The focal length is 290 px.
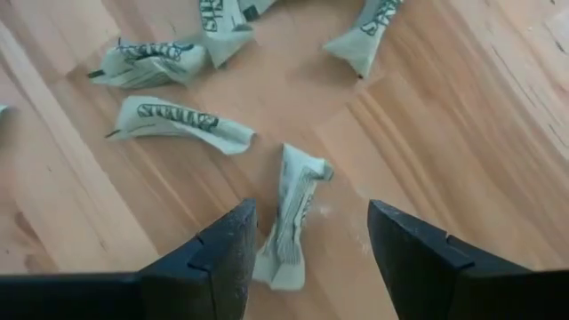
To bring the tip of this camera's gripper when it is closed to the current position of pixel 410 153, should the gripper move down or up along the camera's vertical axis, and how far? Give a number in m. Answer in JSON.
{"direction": "up", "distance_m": 0.022}

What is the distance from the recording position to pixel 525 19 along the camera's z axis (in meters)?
0.117

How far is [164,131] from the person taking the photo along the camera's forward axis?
0.127 metres

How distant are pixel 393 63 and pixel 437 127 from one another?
0.033 m

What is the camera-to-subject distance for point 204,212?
127 mm

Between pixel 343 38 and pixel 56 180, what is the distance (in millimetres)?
145

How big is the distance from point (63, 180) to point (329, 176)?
0.402ft

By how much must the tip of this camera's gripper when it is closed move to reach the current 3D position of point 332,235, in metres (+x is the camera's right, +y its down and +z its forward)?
(0.008, 0.013, 0.013)

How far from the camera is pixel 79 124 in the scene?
132 mm

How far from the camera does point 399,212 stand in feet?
0.309

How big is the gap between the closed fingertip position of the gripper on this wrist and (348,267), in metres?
0.033

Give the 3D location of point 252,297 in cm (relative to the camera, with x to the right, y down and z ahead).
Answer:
(-1.6, 5.9, 12.5)

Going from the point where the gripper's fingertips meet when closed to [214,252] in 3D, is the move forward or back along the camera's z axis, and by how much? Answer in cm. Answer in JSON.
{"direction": "back", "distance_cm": 4.3}

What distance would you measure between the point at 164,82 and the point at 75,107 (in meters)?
0.045

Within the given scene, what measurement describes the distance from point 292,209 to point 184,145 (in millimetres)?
55

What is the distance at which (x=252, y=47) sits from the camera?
12.6 cm

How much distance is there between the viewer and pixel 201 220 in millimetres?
127

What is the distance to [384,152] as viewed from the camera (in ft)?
0.396

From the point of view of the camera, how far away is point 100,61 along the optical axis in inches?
5.18

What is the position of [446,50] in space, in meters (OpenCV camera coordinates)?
(0.066, -0.046, 0.119)

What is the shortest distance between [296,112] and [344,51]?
0.032m

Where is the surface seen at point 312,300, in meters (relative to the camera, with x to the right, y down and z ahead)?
(0.010, 0.060, 0.123)
